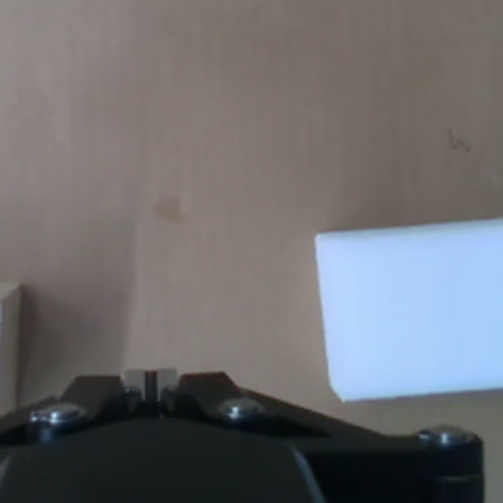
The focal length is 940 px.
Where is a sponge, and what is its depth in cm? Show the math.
Pixel: (441, 294)
Endpoints: (437, 226), (451, 391)
Size in pixels = sqrt((451 - 437)**2 + (391 - 226)**2) = 166 px
Real size ~ 6.9 cm
Distance from the camera = focal length * real size / size in pixels = 940 * 6.9 / 166 = 39.1 cm
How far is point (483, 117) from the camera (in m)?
0.440
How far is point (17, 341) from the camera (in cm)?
41.5
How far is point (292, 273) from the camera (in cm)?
43.1
